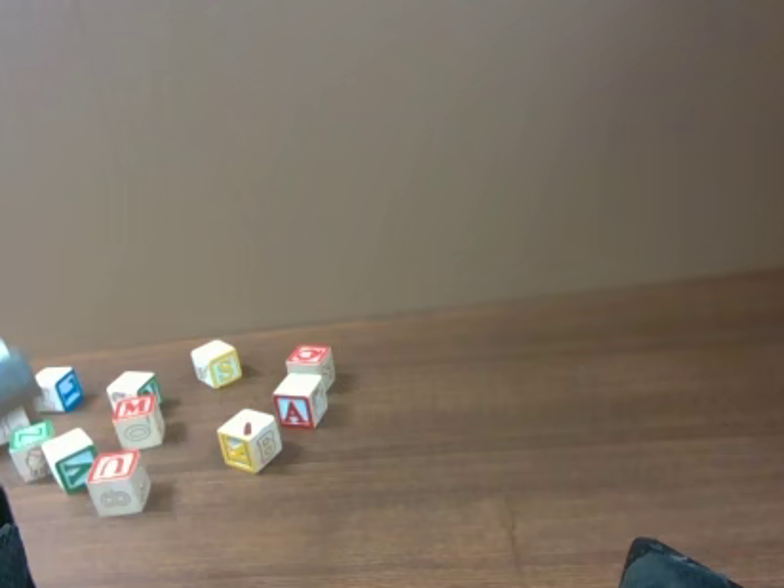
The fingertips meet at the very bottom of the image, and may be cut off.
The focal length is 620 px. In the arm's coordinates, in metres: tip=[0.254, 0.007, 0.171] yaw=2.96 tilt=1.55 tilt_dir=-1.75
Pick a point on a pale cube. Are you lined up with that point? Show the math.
Pale cube: pixel (250, 444)
Going straight down, the gripper lands: below the picture
Offset right in the picture ≈ -0.073 m
Offset up in the picture ≈ 0.272 m
Picture right, in the arm's axes = (cos(yaw), sin(yaw)) = (cos(2.96), sin(2.96)) = (-0.984, 0.181)
Picture up, in the arm's axes = (-sin(yaw), cos(yaw)) = (-0.181, -0.984)
Move = offset right * picture right + offset up * picture up = -0.073 * (-0.984, 0.181) + 0.272 * (-0.181, -0.984) = (0.023, -0.281) m
Goal = tip + move = (0.254, 0.007) + (0.023, -0.281) = (0.277, -0.274) m
Length of the move = sqrt(0.023^2 + (-0.281)^2) = 0.282 m
Lined up (within 0.02 m)? 0.282 >= 0.02, so no
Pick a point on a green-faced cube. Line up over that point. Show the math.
Green-faced cube: pixel (69, 450)
Going straight down, the gripper lands: below the picture
Offset right in the picture ≈ -0.204 m
Offset up in the picture ≈ 0.285 m
Picture right, in the arm's axes = (cos(yaw), sin(yaw)) = (cos(2.96), sin(2.96)) = (-0.984, 0.181)
Picture up, in the arm's axes = (-sin(yaw), cos(yaw)) = (-0.181, -0.984)
Move = offset right * picture right + offset up * picture up = -0.204 * (-0.984, 0.181) + 0.285 * (-0.181, -0.984) = (0.149, -0.317) m
Goal = tip + move = (0.254, 0.007) + (0.149, -0.317) = (0.403, -0.310) m
Length of the move = sqrt(0.149^2 + (-0.317)^2) = 0.350 m
Lined up to begin with (within 0.02 m)? 0.350 >= 0.02, so no
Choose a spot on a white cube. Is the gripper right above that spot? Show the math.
White cube: pixel (120, 484)
Going straight down, the gripper lands: below the picture
Offset right in the picture ≈ -0.156 m
Offset up in the picture ≈ 0.245 m
Picture right, in the arm's axes = (cos(yaw), sin(yaw)) = (cos(2.96), sin(2.96)) = (-0.984, 0.181)
Picture up, in the arm's axes = (-sin(yaw), cos(yaw)) = (-0.181, -0.984)
Move = offset right * picture right + offset up * picture up = -0.156 * (-0.984, 0.181) + 0.245 * (-0.181, -0.984) = (0.109, -0.269) m
Goal = tip + move = (0.254, 0.007) + (0.109, -0.269) = (0.363, -0.262) m
Length of the move = sqrt(0.109^2 + (-0.269)^2) = 0.290 m
Lined up (within 0.02 m)? 0.290 >= 0.02, so no
